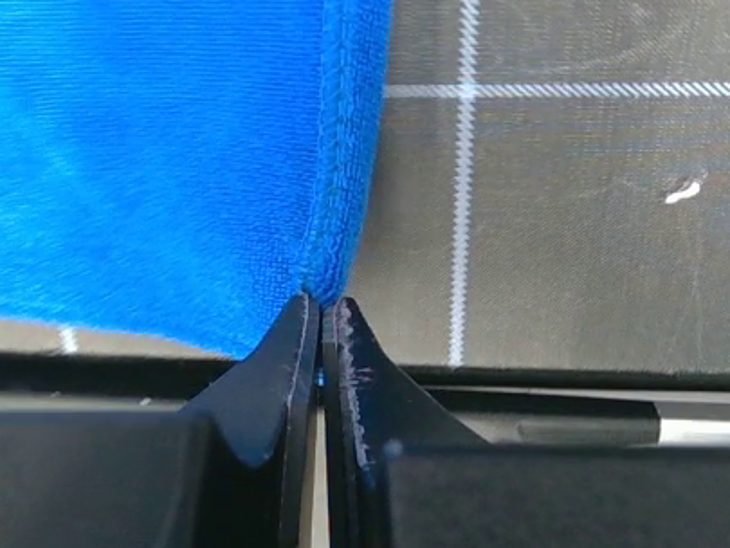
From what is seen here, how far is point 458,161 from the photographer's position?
0.161 m

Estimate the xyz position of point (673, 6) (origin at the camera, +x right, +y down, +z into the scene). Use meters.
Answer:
(0.063, -0.055, 0.143)

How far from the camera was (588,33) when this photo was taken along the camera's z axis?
14.6 cm

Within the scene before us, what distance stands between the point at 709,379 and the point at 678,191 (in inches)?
2.08

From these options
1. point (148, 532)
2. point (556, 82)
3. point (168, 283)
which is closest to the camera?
point (148, 532)

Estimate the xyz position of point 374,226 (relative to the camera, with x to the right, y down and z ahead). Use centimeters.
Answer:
(0.2, -1.2, 16.9)

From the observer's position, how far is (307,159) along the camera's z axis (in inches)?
6.25

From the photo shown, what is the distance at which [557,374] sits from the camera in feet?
0.604

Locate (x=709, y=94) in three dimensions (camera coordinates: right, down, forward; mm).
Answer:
(73, -38, 150)

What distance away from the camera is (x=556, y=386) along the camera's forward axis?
0.188m

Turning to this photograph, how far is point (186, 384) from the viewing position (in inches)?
7.62

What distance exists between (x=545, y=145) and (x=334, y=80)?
4.9 cm

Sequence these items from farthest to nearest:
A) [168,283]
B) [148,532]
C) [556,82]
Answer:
[168,283]
[556,82]
[148,532]

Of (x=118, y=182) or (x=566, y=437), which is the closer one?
(x=118, y=182)

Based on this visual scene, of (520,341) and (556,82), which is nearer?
(556,82)

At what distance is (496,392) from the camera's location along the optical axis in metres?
0.190

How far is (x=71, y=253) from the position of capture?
0.570 feet

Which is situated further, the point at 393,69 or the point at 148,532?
the point at 393,69

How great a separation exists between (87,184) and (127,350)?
49 mm

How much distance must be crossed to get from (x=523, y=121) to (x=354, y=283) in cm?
5.6

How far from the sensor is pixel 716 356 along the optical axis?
17.6 centimetres

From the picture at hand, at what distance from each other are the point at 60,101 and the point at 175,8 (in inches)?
1.43

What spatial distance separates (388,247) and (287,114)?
0.132 feet
